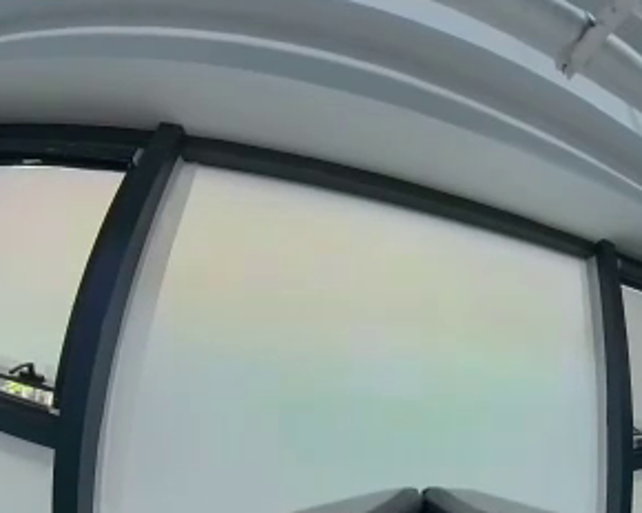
Query: Which is further into the scene, the point at (581, 193) or the point at (344, 461)? Return JSON.
Result: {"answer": "point at (581, 193)"}
Query: How far into the scene is the point at (392, 467), counting from the camera, in mm? Return JSON.
Result: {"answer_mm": 724}
Query: Determine whether the point at (452, 286) is positioned at a distance of less than 1900 mm from the camera. Return JSON.
Result: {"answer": true}
Query: hey which is further back, the point at (459, 434) or the point at (554, 220)
Return JSON.
Result: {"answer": "point at (554, 220)"}
Query: Work out how far the point at (627, 432) is from the camera's viewpoint. Use mm. Return JSON.
Result: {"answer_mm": 691}
